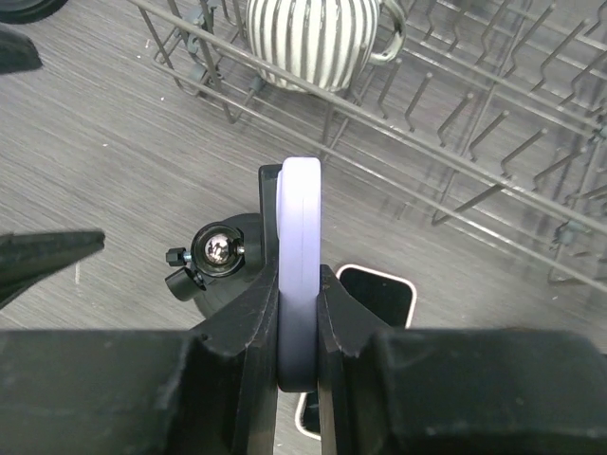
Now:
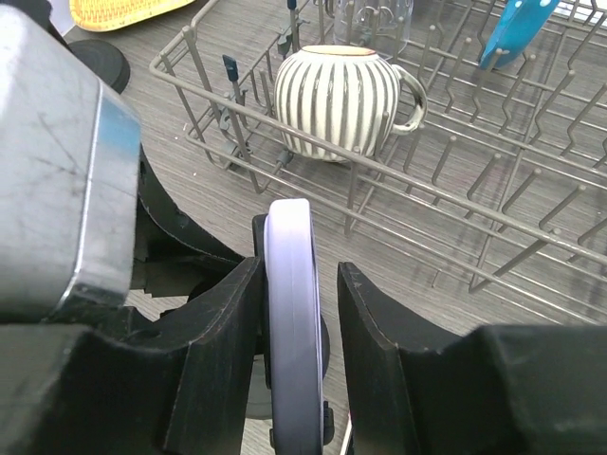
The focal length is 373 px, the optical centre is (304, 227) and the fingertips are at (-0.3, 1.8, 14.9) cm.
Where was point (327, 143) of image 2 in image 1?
[303, 82]
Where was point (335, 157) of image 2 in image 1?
[310, 92]
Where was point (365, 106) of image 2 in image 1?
[343, 35]
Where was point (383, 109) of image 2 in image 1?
[361, 39]
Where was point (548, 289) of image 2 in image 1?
[502, 222]
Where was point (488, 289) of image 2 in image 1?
[449, 222]
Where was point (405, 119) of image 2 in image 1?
[383, 46]
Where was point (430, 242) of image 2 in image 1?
[399, 176]
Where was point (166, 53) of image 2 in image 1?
out of view
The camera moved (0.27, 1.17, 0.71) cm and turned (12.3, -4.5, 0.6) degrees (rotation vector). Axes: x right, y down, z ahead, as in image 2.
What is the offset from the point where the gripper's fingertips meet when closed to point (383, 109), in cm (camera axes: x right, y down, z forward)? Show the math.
In image 1: (361, 39)
Lens distortion: small
Without the rotation = (361, 39) rotated by (-12.3, 4.5, -0.6) degrees = (384, 128)
Parallax in y = 128 − 109 = 19 px
Pixels from centre = 128 − 227 = -99 px
Depth = (focal length × move down − pixels from centre × move ahead) ÷ parallax = (373 × 1.17 − (-99) × 0.71) ÷ 19 = (436.41 − (-70.29)) ÷ 19 = 506.7 ÷ 19 = 26.7 cm
Right of the camera = (x − centre x) × depth ÷ focal length = (383 − 304) × 26.7 ÷ 373 = 5.7 cm
Down from the camera = (y − centre y) × depth ÷ focal length = (109 − 227) × 26.7 ÷ 373 = -8.4 cm
From the fingertips = (right, down, depth) − fingertips = (5.7, -8.4, 26.7) − (-0.3, 1.8, 14.9) = (6.0, -10.2, 11.8) cm
Between the fingers? no
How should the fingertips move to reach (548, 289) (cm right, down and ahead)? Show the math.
In image 1: (502, 222)
Lens distortion: small, but the parallax is too slight for a reliable depth
Estimated depth ≈ 29.8 cm
Right of the camera ≈ 19.8 cm
Down from the camera ≈ 5.1 cm
From the fingertips = (right, down, depth) − fingertips = (19.8, 5.1, 29.8) − (-0.3, 1.8, 14.9) = (20.1, 3.3, 14.9) cm
Between the fingers? no
